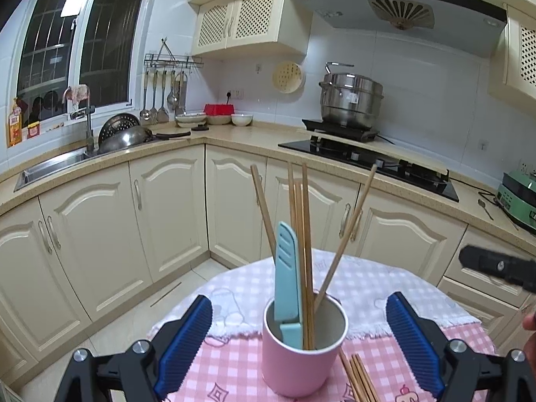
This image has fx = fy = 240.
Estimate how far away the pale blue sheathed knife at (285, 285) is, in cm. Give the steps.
True size ≈ 2.5 cm
Endpoints: (274, 286), (300, 285)
Size in pixels = √((300 - 274)² + (286 - 285)²) = 26 px
Depth = focal length × true size / size in pixels = 240 × 2.5 / 26 = 23.1 cm
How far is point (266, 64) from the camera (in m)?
1.339
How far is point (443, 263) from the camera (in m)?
0.752
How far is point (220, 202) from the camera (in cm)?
122.0
